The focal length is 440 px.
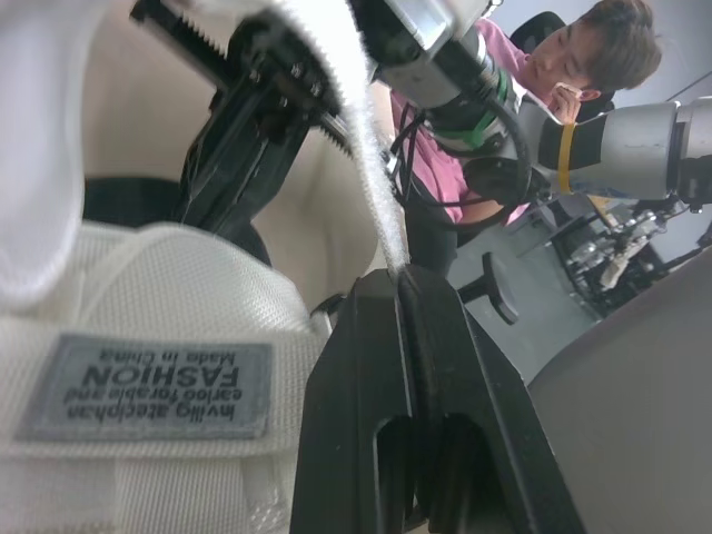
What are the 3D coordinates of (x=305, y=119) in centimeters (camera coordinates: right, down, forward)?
(-2.1, -5.6, 17.1)

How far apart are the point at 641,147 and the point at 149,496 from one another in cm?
33.0

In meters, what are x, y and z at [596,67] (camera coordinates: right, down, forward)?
(0.505, -0.415, 0.925)

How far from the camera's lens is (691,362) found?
0.700 ft

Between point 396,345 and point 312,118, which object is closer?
point 396,345

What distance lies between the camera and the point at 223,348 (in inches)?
3.64

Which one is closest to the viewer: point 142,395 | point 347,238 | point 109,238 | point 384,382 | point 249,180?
point 384,382

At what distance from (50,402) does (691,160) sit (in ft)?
1.11

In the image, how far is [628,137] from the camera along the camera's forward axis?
0.965ft

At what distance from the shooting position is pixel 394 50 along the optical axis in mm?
156

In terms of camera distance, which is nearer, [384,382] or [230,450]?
[384,382]

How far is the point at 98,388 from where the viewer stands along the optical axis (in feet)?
0.26

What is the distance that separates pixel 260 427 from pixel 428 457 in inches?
1.50

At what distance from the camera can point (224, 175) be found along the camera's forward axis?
15.5 cm

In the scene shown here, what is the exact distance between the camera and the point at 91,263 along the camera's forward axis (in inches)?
4.05

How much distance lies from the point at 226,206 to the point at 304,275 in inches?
3.00

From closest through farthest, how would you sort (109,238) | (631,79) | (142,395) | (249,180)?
1. (142,395)
2. (109,238)
3. (249,180)
4. (631,79)

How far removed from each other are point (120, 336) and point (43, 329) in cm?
1.4

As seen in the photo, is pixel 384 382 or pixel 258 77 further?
pixel 258 77

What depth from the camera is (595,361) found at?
254 mm

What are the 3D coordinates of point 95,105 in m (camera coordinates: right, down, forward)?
(-0.106, -0.064, 0.175)

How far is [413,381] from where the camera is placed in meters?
0.06

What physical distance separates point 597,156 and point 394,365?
306mm
